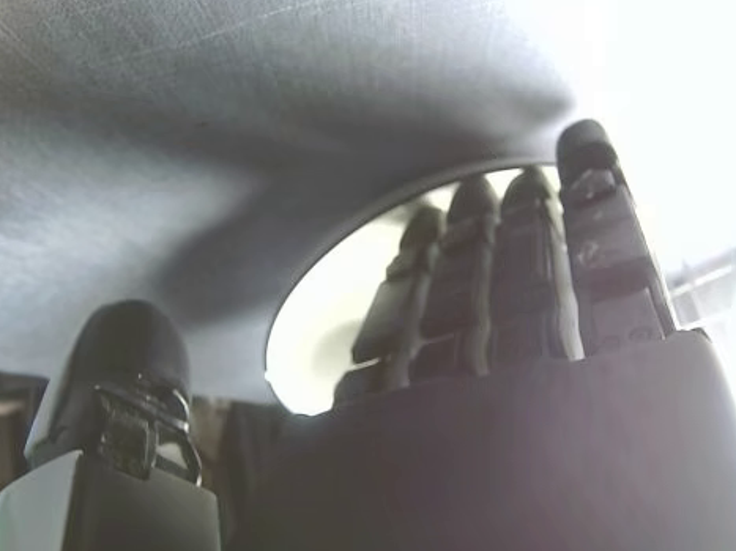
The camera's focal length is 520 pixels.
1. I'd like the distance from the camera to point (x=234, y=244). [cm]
21.1cm.
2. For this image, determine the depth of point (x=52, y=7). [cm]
9.8cm.
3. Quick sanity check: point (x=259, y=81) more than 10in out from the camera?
No.
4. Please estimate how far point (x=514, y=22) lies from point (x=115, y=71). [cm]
9.2cm.
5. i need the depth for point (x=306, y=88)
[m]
0.134m.
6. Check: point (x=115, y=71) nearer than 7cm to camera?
No.
